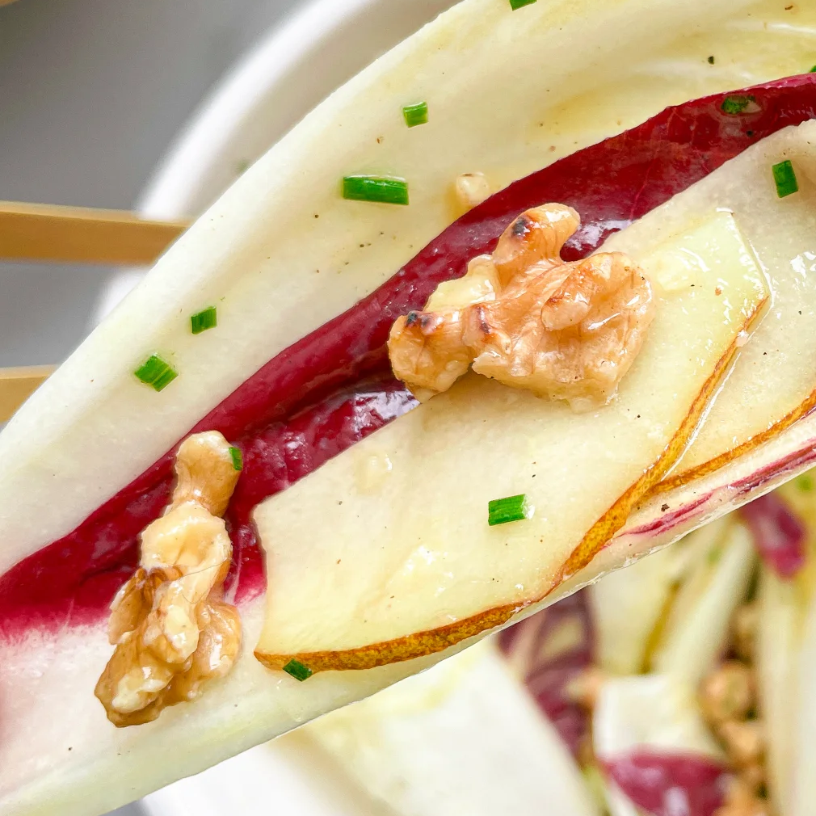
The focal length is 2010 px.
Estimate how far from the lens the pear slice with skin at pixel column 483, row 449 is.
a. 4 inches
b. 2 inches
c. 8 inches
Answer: c
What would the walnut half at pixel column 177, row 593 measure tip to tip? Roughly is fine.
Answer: 1 inch.
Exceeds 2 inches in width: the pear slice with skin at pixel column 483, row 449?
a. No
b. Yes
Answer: a
